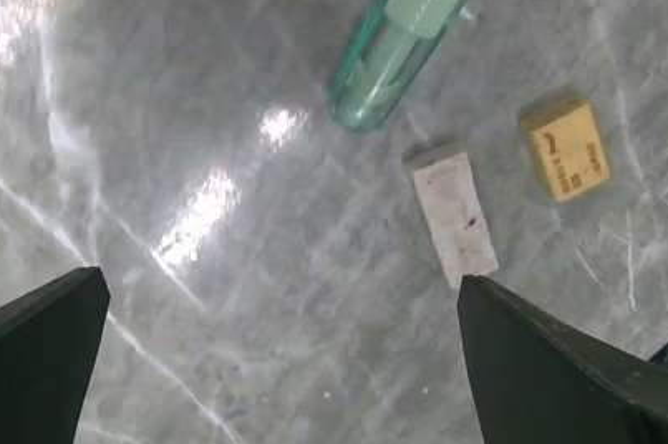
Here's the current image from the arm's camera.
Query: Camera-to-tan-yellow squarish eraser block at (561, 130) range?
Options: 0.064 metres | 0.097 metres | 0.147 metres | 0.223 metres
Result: 0.223 metres
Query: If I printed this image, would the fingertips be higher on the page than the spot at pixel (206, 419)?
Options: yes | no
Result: yes
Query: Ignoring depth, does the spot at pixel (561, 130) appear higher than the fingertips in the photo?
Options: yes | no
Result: yes
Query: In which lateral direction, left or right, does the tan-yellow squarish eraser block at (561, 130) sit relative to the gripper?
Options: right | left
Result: right
